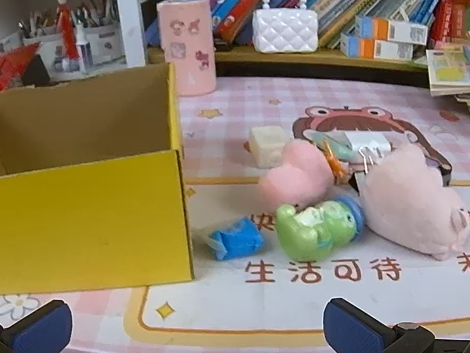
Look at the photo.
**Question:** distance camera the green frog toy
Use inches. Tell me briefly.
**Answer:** It's 11.4 inches away.

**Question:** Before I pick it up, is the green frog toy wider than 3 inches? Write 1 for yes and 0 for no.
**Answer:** 0

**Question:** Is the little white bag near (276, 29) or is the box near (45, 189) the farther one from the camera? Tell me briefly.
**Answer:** It's the little white bag.

